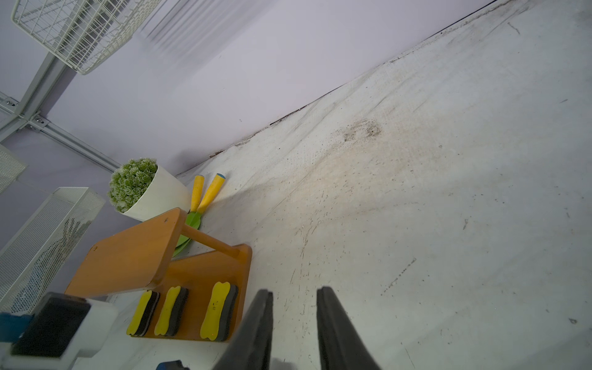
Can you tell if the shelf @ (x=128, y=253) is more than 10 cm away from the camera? yep
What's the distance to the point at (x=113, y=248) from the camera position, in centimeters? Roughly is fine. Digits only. 34
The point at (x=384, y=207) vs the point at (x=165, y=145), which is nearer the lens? point at (x=384, y=207)
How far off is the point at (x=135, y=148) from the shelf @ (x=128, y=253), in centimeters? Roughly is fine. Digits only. 51
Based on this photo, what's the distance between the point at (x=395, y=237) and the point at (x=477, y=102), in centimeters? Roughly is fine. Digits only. 21
